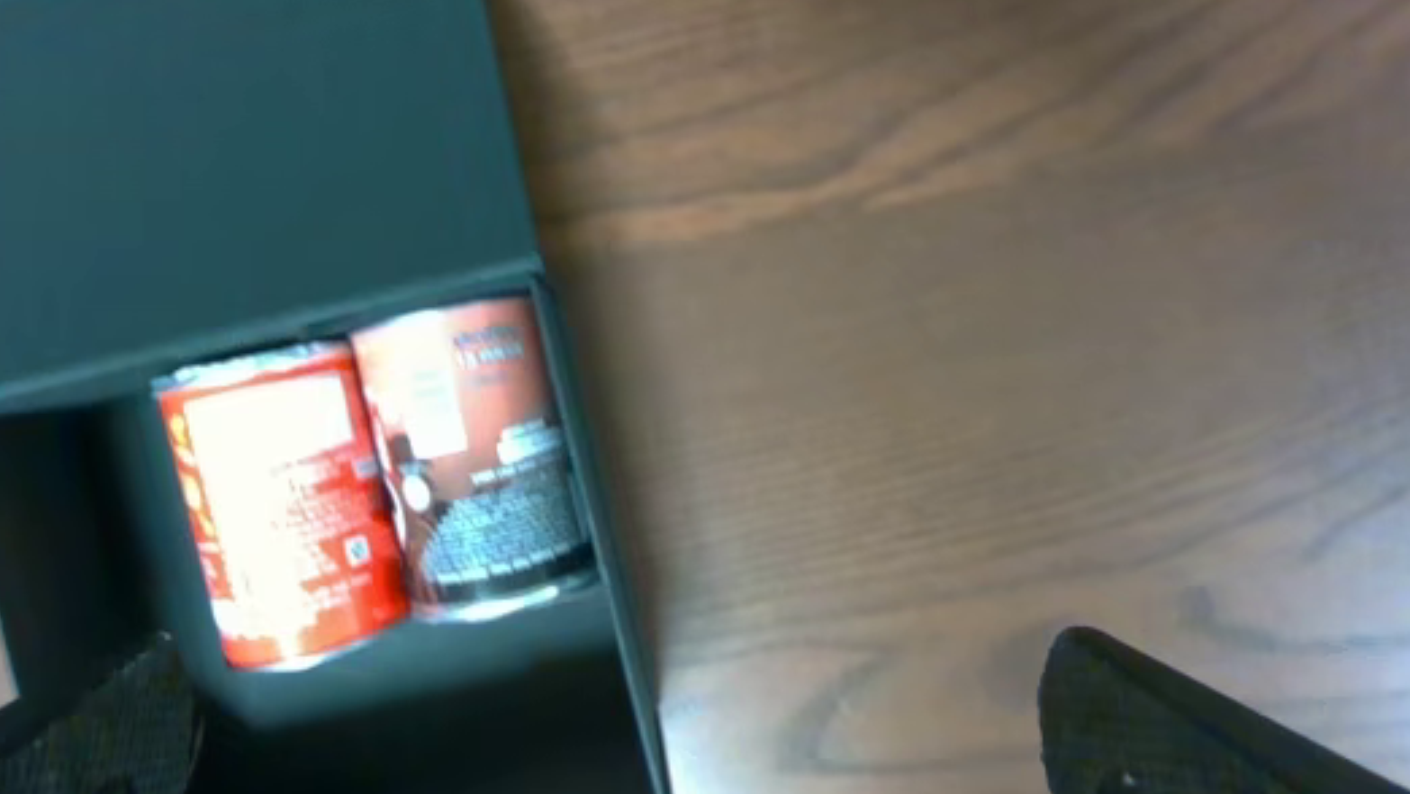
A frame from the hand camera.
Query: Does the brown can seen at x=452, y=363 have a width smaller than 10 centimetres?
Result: Yes.
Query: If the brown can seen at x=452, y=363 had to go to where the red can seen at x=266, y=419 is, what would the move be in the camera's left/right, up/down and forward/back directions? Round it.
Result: Left: 6 centimetres / down: 2 centimetres / forward: 0 centimetres.
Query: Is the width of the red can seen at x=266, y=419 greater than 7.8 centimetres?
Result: No.
